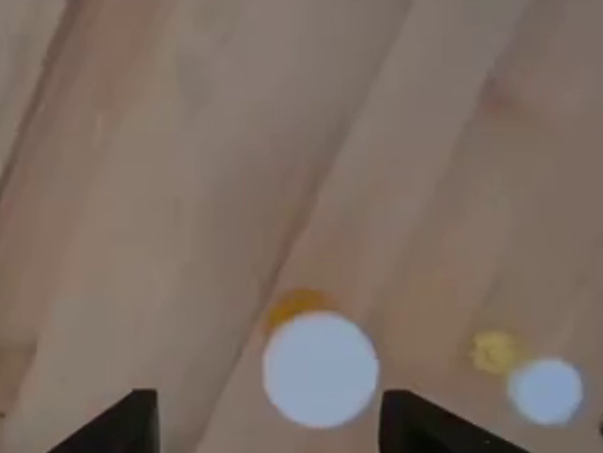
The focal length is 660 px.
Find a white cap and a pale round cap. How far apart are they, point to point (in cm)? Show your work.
White cap: pixel (319, 356), depth ≈ 25.1 cm
Pale round cap: pixel (545, 384), depth ≈ 25.6 cm
Offset across the image ≈ 9.0 cm
Depth offset = 25.6 - 25.1 = 0.5 cm
Total distance = √(offset across the image² + depth offset²) = √(9.0² + 0.5²) = 9.0 cm
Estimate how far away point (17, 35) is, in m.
0.294
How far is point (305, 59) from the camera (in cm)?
29.2
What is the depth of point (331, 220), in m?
0.307
